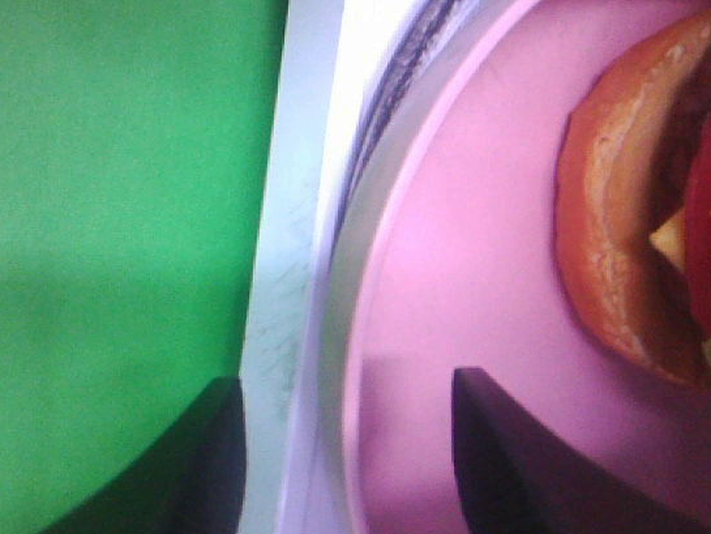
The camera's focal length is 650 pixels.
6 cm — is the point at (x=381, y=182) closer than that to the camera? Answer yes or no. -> no
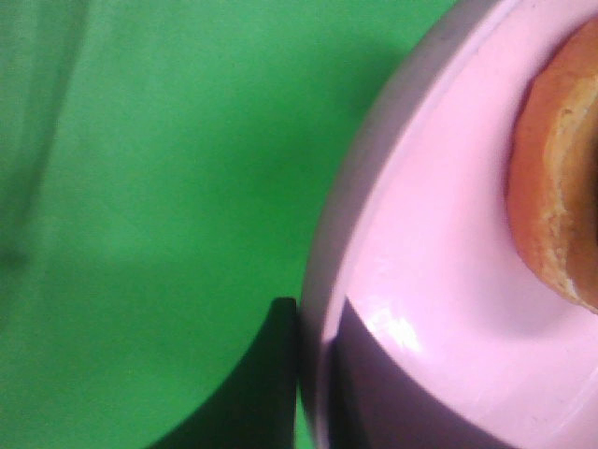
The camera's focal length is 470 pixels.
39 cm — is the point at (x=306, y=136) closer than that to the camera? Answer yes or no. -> yes
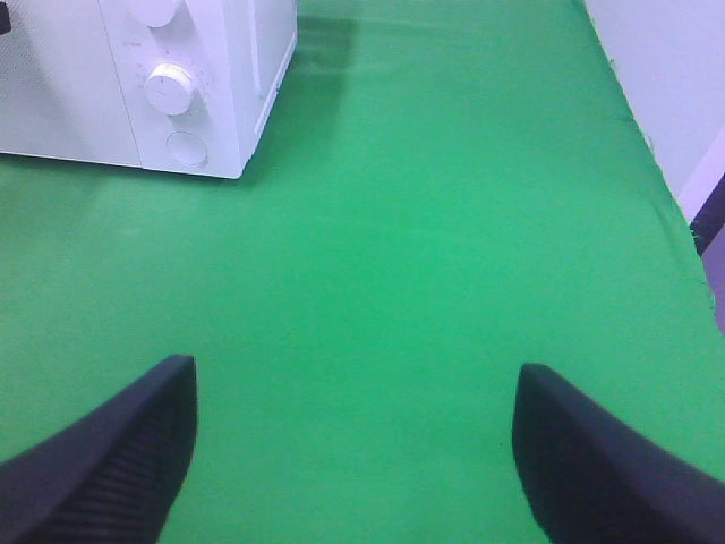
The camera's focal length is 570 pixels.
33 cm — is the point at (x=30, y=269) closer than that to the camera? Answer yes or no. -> no
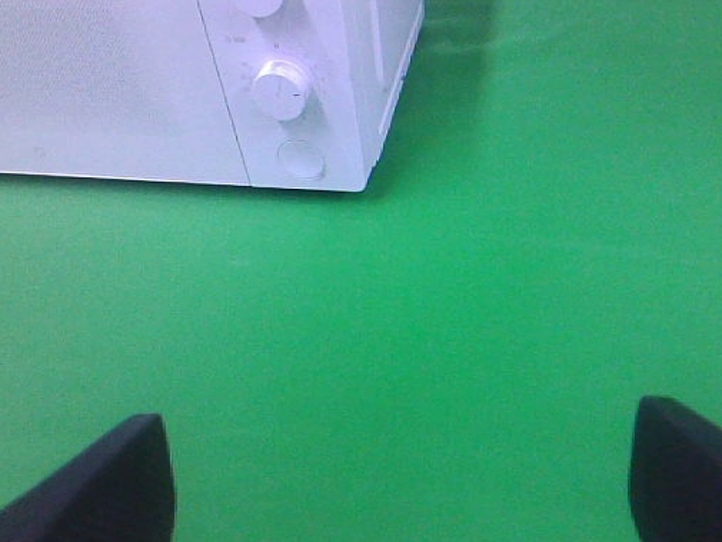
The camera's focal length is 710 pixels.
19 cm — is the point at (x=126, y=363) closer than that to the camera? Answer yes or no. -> no
